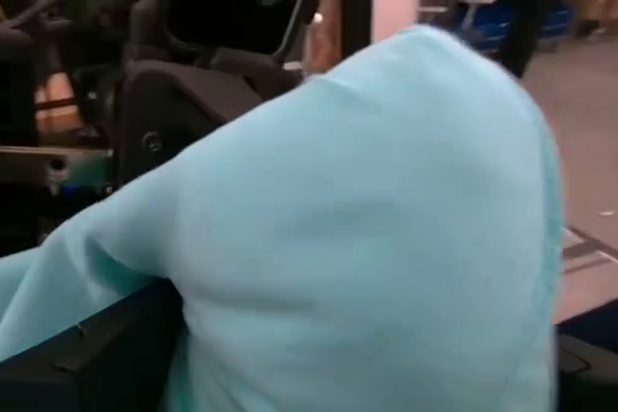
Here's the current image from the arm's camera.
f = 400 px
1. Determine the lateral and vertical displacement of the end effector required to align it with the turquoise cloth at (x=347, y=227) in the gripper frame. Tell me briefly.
Translate 0.5 centimetres to the right and 3.2 centimetres up.
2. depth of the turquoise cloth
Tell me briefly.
About 6.7 centimetres from the camera.
